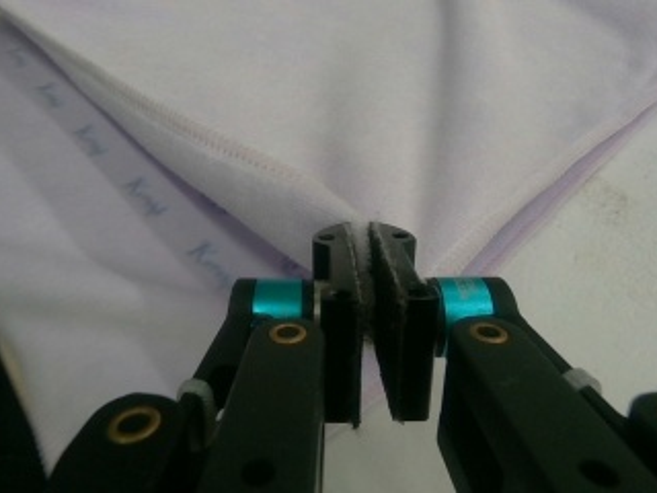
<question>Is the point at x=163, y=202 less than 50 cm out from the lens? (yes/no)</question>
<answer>yes</answer>
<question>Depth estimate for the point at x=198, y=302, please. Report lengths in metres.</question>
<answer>I'd say 0.163 m.</answer>
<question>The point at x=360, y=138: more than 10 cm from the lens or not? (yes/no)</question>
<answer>yes</answer>
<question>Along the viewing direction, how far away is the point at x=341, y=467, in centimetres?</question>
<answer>13.0 cm.</answer>
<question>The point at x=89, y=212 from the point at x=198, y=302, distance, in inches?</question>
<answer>Roughly 2.8 in.</answer>
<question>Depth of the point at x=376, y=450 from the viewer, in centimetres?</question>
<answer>Close to 13.3 cm.</answer>
